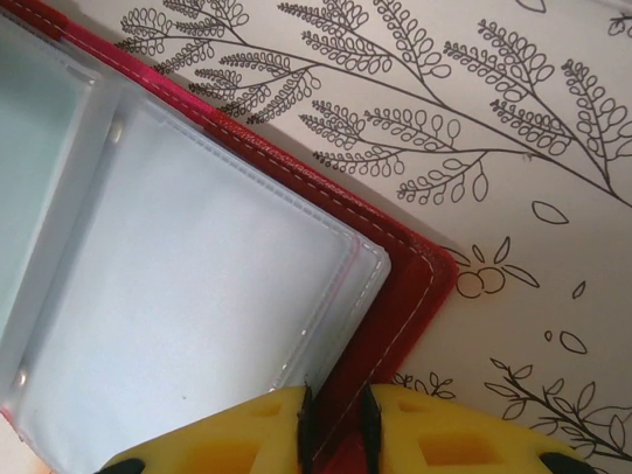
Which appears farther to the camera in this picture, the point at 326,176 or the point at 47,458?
the point at 47,458

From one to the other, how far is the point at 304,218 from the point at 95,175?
1.94 inches

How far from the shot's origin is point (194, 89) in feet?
0.32

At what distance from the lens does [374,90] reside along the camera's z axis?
0.281 ft

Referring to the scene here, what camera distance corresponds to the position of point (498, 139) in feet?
0.26

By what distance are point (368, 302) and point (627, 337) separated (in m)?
0.04

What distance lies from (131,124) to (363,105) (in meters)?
0.05

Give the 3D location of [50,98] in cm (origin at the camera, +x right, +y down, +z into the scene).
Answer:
(-5.6, -2.9, 9.7)

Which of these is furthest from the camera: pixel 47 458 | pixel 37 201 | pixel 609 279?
pixel 47 458

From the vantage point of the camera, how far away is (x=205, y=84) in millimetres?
98

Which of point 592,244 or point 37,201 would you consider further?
point 37,201

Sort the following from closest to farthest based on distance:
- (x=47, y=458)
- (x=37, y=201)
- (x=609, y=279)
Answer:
(x=609, y=279), (x=37, y=201), (x=47, y=458)

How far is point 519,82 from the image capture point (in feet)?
0.25

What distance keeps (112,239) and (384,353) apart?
0.208ft

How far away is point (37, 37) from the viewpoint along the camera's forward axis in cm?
10.4

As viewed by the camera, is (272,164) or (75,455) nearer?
(272,164)

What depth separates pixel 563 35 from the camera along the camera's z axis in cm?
7.4

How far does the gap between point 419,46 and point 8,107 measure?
0.292 ft

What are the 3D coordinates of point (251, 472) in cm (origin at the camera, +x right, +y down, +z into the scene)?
(-0.9, 3.1, 6.1)

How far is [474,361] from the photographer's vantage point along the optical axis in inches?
3.37

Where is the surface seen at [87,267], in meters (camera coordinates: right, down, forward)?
(-0.052, 0.007, 0.105)

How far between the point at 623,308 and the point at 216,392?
79 millimetres

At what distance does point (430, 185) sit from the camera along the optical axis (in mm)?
84
